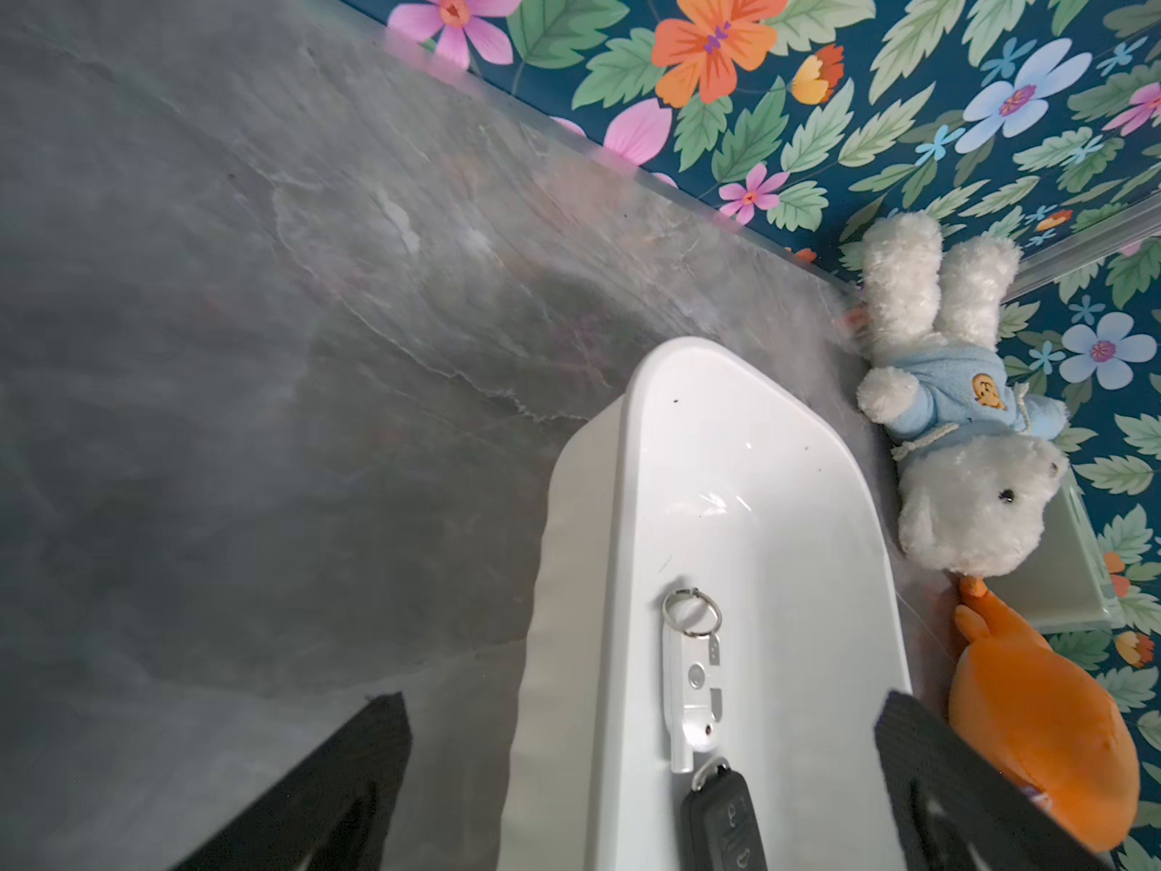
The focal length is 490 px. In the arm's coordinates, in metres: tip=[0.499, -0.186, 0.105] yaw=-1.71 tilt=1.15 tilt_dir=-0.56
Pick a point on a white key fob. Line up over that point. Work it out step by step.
White key fob: at (691, 683)
Going straight down, the gripper lands at: (469, 726)
Offset right in the picture ≈ 0.093 m
Offset up in the picture ≈ 0.015 m
Picture right, in the arm's axes = (cos(yaw), sin(yaw)) = (cos(-1.71), sin(-1.71)) = (-0.139, -0.990)
Picture up, in the arm's axes = (-sin(yaw), cos(yaw)) = (0.990, -0.139)
Move = offset right * picture right + offset up * picture up = 0.093 * (-0.139, -0.990) + 0.015 * (0.990, -0.139) = (0.002, -0.094) m
Goal = tip + move = (0.499, -0.186) + (0.002, -0.094) = (0.501, -0.280) m
Distance to move = sqrt(0.002^2 + (-0.094)^2) = 0.094 m
Already lined up (within 0.02 m)? 0.094 >= 0.02, so no
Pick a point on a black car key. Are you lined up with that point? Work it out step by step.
Black car key: at (723, 823)
Going straight down, the gripper lands at: (469, 726)
Offset right in the picture ≈ 0.098 m
Offset up in the picture ≈ -0.030 m
Picture right, in the arm's axes = (cos(yaw), sin(yaw)) = (cos(-1.71), sin(-1.71)) = (-0.139, -0.990)
Picture up, in the arm's axes = (-sin(yaw), cos(yaw)) = (0.990, -0.139)
Move = offset right * picture right + offset up * picture up = 0.098 * (-0.139, -0.990) + (-0.030) * (0.990, -0.139) = (-0.043, -0.093) m
Goal = tip + move = (0.499, -0.186) + (-0.043, -0.093) = (0.456, -0.279) m
Distance to move = sqrt((-0.043)^2 + (-0.093)^2) = 0.102 m
Lined up (within 0.02 m)? 0.102 >= 0.02, so no
